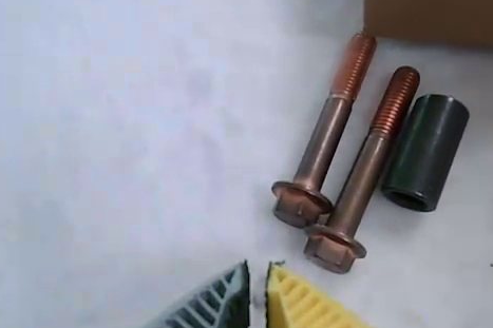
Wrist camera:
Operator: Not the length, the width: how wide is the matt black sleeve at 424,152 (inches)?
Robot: About 0.7 inches.
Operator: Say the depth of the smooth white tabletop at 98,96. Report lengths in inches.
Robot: I'd say 7.6 inches.
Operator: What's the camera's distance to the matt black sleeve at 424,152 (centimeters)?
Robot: Approximately 14.5 centimeters.
